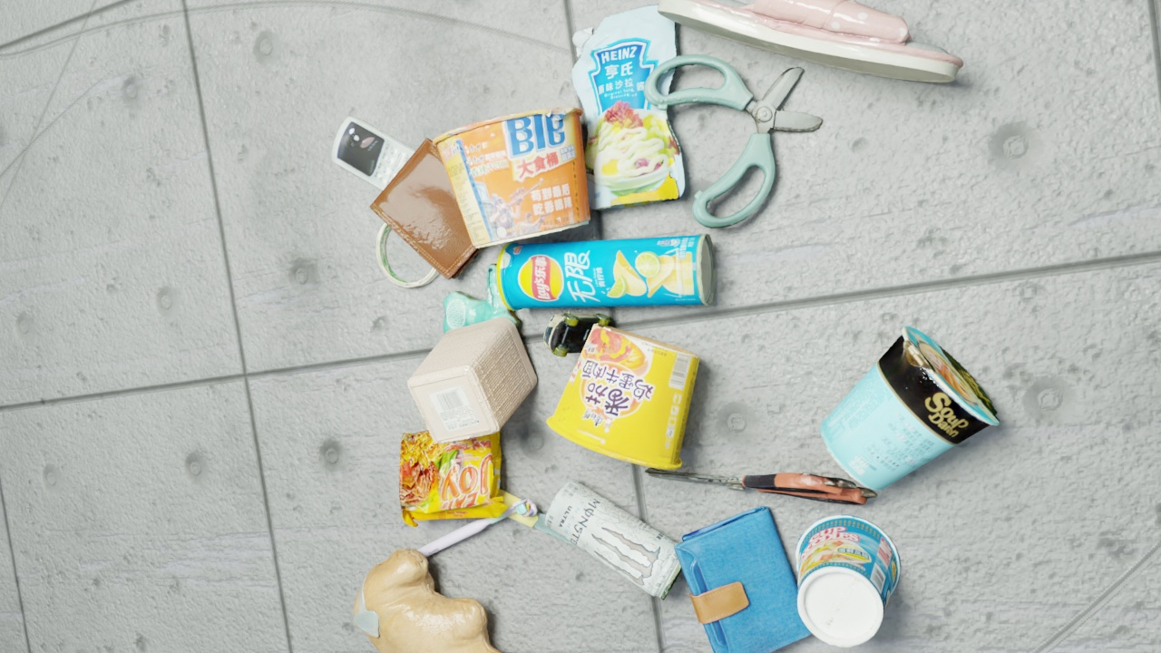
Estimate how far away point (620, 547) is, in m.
0.832
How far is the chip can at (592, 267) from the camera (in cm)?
83.2
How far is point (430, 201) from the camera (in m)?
0.884
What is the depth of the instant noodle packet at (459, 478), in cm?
91.9
